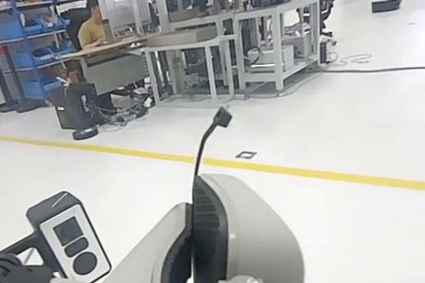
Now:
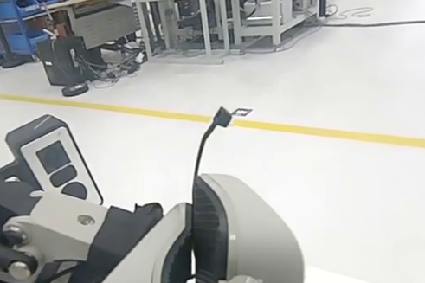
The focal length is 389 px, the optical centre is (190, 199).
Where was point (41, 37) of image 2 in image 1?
[54, 84]
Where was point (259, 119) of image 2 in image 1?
[263, 162]
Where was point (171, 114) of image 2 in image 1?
[178, 157]
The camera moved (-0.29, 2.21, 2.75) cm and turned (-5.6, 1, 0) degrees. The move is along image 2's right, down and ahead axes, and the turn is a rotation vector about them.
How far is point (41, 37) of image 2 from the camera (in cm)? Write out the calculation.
Match in image 1: (54, 84)
Lens distortion: small
With the camera's turn undone = (54, 84) rotated by (5.6, -1, 0) degrees = (41, 40)
Parallax in y = 40 − 37 = 3 px, too small to triangulate
Depth by eye ≈ 443.2 cm
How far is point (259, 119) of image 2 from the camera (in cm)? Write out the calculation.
Match in image 1: (263, 162)
Lens distortion: small
With the camera's turn undone = (263, 162) rotated by (5.6, -1, 0) degrees = (257, 123)
Parallax in y = 123 − 119 = 4 px, too small to triangulate
Depth by eye ≈ 249.6 cm
